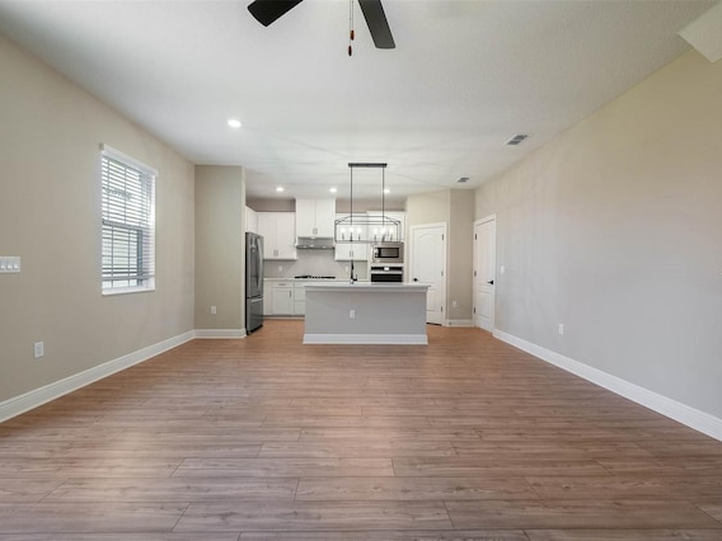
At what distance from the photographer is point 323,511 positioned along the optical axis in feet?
5.17

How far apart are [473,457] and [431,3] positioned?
2790 mm

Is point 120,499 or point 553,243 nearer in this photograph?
point 120,499

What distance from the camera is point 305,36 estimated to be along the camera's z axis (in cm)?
242

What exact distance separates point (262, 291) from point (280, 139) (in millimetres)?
3229

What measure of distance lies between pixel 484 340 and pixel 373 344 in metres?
1.82

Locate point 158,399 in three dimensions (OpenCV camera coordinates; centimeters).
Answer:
(-174, 111, 291)

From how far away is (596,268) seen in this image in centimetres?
343

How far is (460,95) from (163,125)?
330cm

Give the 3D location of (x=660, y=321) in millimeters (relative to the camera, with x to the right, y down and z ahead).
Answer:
(2375, 408, 2725)

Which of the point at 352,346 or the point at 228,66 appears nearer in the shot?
the point at 228,66

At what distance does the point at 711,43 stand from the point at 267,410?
4063mm

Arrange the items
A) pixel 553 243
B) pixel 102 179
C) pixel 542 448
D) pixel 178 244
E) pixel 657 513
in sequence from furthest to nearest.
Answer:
pixel 178 244
pixel 553 243
pixel 102 179
pixel 542 448
pixel 657 513

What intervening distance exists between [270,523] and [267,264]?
6.87 m

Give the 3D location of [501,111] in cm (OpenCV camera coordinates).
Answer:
(144, -163, 350)

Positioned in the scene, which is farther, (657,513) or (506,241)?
(506,241)

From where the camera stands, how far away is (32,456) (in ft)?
6.56

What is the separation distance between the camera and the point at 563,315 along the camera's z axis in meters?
3.95

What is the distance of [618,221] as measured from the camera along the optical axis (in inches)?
124

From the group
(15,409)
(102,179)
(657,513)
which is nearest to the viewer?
(657,513)

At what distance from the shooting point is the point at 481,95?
320 centimetres

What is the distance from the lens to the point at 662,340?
270 centimetres

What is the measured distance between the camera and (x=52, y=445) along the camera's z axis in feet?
7.00
